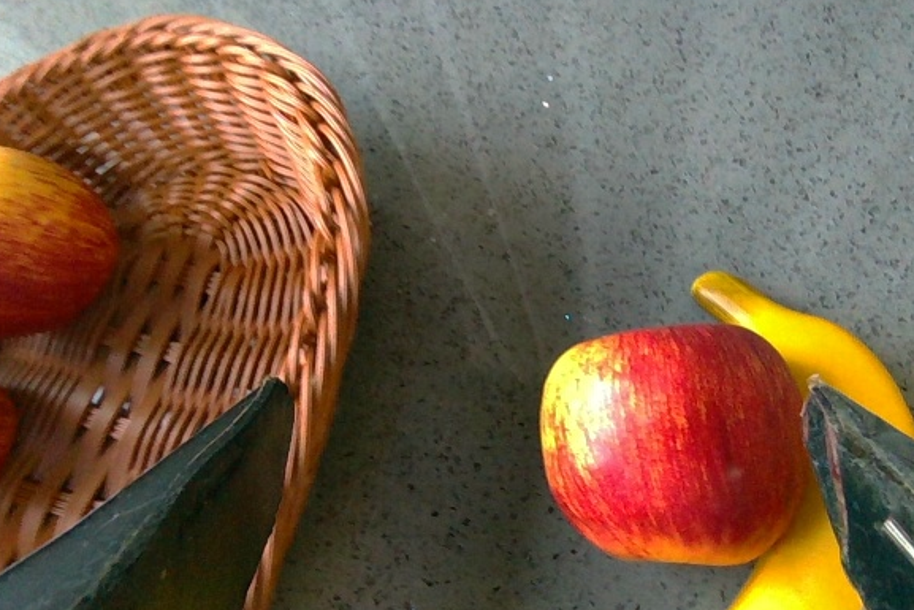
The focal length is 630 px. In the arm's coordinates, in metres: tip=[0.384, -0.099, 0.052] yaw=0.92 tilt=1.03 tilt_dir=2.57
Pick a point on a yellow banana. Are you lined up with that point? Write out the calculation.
Yellow banana: at (797, 596)
Where the gripper would land if lowered straight down: (549, 488)
Error right in the image ≈ 0.063 m
Error up in the image ≈ -0.026 m
Image right, in the arm's axes = (cos(yaw), sin(yaw)) = (cos(0.92), sin(0.92)) = (0.606, 0.796)
Image up, in the arm's axes = (-sin(yaw), cos(yaw)) = (-0.796, 0.606)
Move = error right × image right + error up × image up = 0.063 × (0.606, 0.796) + (-0.026) × (-0.796, 0.606) = (0.059, 0.034) m
Goal = tip + move = (0.384, -0.099) + (0.059, 0.034) = (0.443, -0.065) m
Distance to move = √(0.059² + 0.034²) = 0.068 m
Lined up (within 0.02 m)? 0.068 ≥ 0.02, so no
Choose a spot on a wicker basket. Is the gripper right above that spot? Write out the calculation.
Wicker basket: at (213, 141)
Where the gripper would land if lowered straight down: (549, 488)
Error right in the image ≈ -0.151 m
Error up in the image ≈ 0.160 m
Image right, in the arm's axes = (cos(yaw), sin(yaw)) = (cos(0.92), sin(0.92)) = (0.606, 0.796)
Image up, in the arm's axes = (-sin(yaw), cos(yaw)) = (-0.796, 0.606)
Move = error right × image right + error up × image up = -0.151 × (0.606, 0.796) + 0.160 × (-0.796, 0.606) = (-0.219, -0.023) m
Goal = tip + move = (0.384, -0.099) + (-0.219, -0.023) = (0.165, -0.122) m
Distance to move = √((-0.219)² + (-0.023)²) = 0.220 m
Lined up (within 0.02 m)? 0.220 ≥ 0.02, so no
